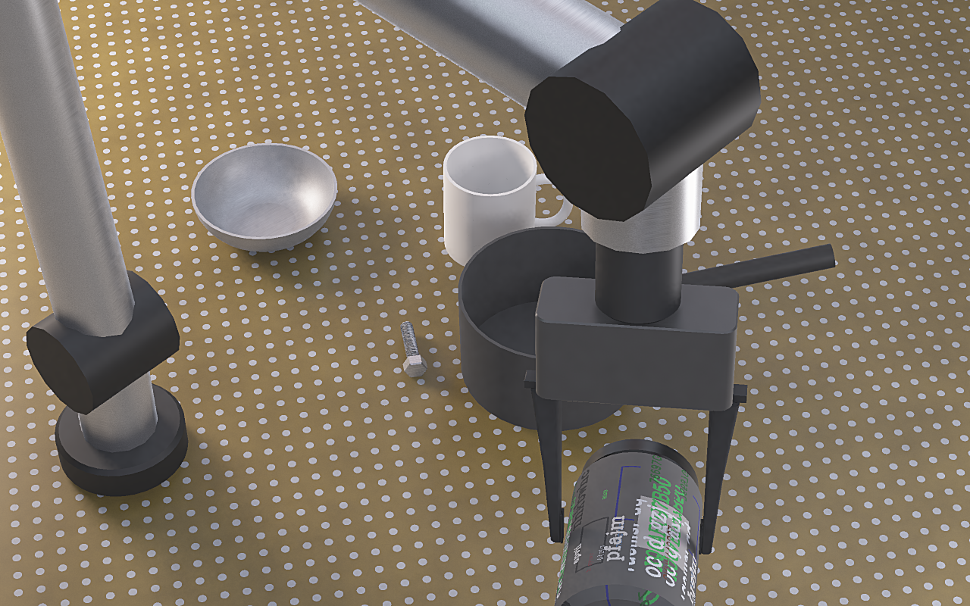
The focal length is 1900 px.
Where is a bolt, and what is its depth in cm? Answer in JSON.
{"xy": [411, 351], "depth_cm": 174.3}
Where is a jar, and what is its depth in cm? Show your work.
Location: (632, 529)
Opposite edges: (568, 520), (699, 530)
Size in the image = √((699 - 568)² + (530 - 520)²) = 131 px
Physical size ≈ 8.2 cm
Depth = focal length × physical size / size in the image = 1900 × 8.2 / 131 = 118.9 cm
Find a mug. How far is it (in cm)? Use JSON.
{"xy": [490, 211], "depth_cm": 178.6}
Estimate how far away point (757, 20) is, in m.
2.13
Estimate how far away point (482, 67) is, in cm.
102.0
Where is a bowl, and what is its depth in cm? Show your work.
Location: (264, 196)
Opposite edges: (191, 197), (336, 197)
Size in the image = 336 - 191 = 145 px
Physical size ≈ 14.1 cm
Depth = focal length × physical size / size in the image = 1900 × 14.1 / 145 = 184.8 cm
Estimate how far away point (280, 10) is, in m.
2.14
